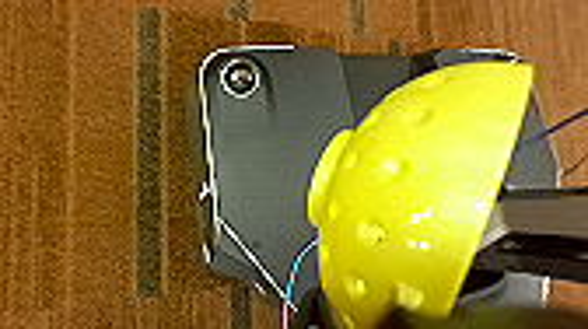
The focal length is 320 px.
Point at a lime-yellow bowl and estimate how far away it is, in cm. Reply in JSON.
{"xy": [421, 194], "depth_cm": 8.0}
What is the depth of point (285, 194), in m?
0.452
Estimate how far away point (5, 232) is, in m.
0.594
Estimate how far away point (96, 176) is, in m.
0.645
